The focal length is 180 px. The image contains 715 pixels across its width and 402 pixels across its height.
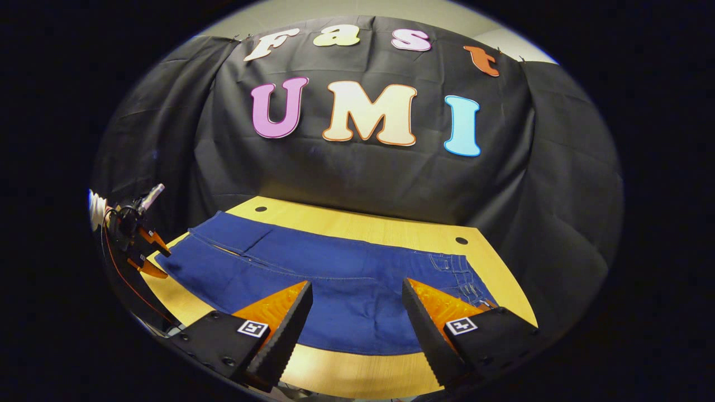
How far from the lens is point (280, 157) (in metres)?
0.690

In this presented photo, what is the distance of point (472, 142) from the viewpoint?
0.583 metres

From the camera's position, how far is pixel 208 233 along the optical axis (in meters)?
0.433

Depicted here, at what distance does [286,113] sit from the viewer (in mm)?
600

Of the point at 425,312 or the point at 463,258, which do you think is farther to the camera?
the point at 463,258

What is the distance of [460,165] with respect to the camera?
2.061 ft

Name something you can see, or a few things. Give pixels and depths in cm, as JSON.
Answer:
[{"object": "waist", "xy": [463, 273], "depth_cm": 39.5}]

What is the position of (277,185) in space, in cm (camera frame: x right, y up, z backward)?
(-37.4, 10.4, -75.6)

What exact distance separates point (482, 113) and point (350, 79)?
581 millimetres

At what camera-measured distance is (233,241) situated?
1.422 feet

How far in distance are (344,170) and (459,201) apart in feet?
1.695

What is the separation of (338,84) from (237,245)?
74.1cm

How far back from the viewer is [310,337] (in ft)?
0.696

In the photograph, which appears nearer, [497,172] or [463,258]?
[463,258]

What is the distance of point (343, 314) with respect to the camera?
27.3 cm

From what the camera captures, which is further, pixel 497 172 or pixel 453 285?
pixel 497 172

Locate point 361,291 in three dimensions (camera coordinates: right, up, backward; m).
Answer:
(0.006, -0.206, -0.337)

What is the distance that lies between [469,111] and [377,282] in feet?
2.571
